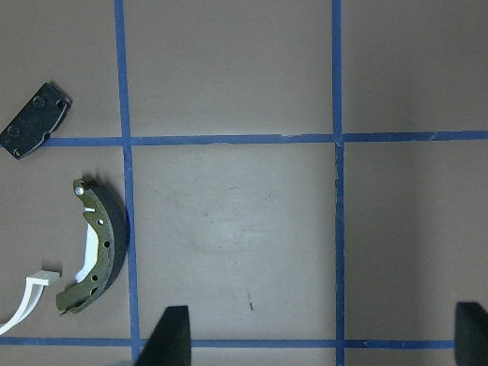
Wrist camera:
Query: to reach the plate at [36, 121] the gripper should move how much each direction in its frame
In cm, please. A rough figure will do. Positive means right and down and forward.
Result: (-29, -6, 33)
Query: can u tell if the shoe is left or right of gripper
Result: left
Query: How much more forward travel do the fingers need to be level with the shoe (cm)? A rough figure will do.
Result: 31
